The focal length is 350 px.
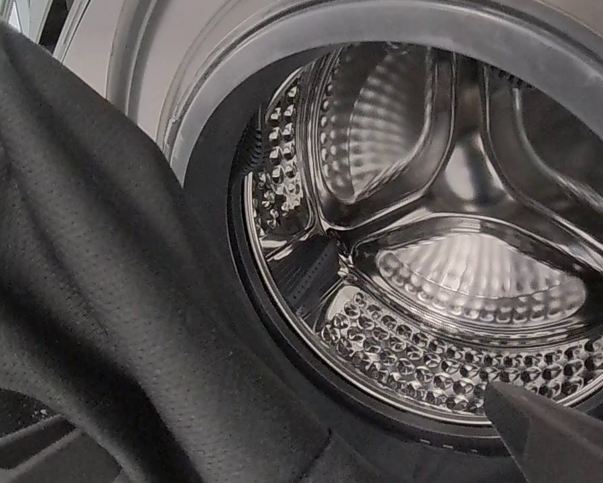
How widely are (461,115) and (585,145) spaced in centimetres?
13.8

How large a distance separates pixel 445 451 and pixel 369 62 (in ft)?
1.428

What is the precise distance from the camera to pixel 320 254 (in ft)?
1.632

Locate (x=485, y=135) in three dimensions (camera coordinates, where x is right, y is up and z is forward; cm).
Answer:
(19.7, 11.1, 33.2)

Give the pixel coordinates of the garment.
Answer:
(113,287)

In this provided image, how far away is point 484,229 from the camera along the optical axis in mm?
397

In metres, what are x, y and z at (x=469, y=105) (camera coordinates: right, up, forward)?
(0.182, 0.145, 0.335)

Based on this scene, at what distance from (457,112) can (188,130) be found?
0.976ft

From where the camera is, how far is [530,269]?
38.4 centimetres

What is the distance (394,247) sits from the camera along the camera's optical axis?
0.499 meters

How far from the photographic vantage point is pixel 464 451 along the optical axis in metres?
0.238

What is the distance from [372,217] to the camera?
1.627ft

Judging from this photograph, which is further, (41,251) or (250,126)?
(250,126)

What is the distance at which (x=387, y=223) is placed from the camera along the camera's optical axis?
1.592 feet

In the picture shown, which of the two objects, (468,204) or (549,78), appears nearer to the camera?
(549,78)

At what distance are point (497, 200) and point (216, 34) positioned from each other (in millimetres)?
351

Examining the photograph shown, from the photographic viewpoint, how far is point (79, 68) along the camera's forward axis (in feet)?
0.762

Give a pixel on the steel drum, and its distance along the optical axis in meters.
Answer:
[460, 257], 0.435 meters

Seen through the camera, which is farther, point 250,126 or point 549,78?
point 250,126
